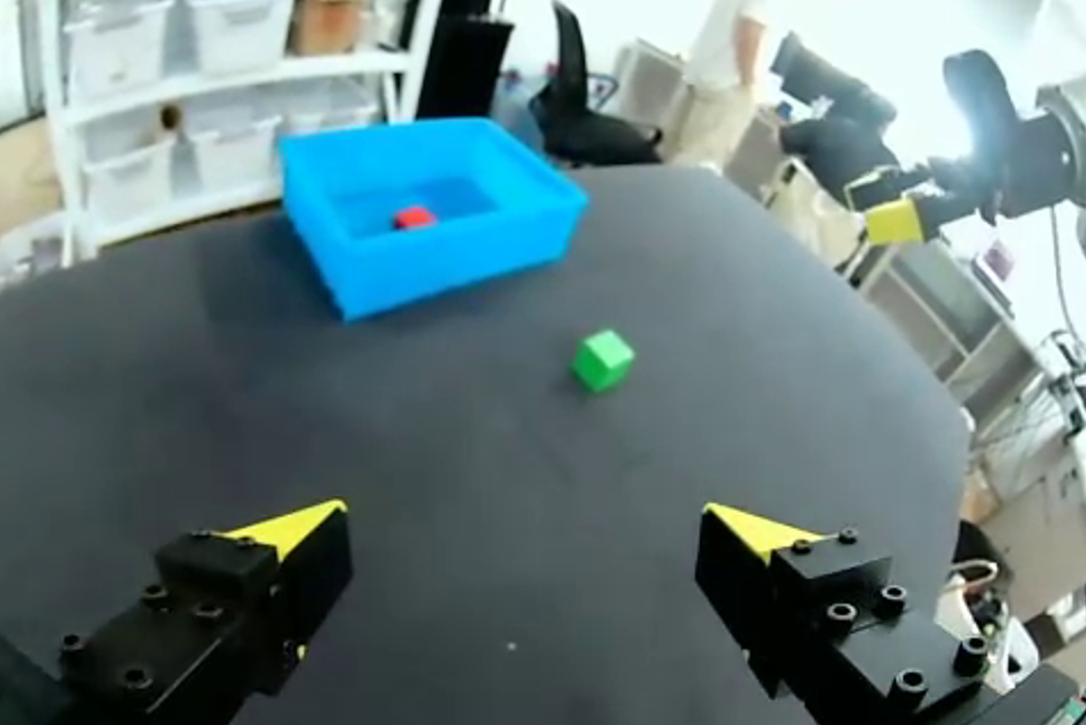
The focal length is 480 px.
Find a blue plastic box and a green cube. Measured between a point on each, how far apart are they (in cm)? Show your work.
Blue plastic box: at (332, 168), depth ≈ 40.2 cm
Green cube: at (602, 362), depth ≈ 34.6 cm
Offset across the image ≈ 29.0 cm
Depth offset = 40.2 − 34.6 = 5.6 cm
Distance = √(offset across the image² + depth offset²) = √(29.0² + 5.6²) = 29.5 cm
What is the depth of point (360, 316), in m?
0.34
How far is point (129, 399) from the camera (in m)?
0.23
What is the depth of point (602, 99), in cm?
193.5
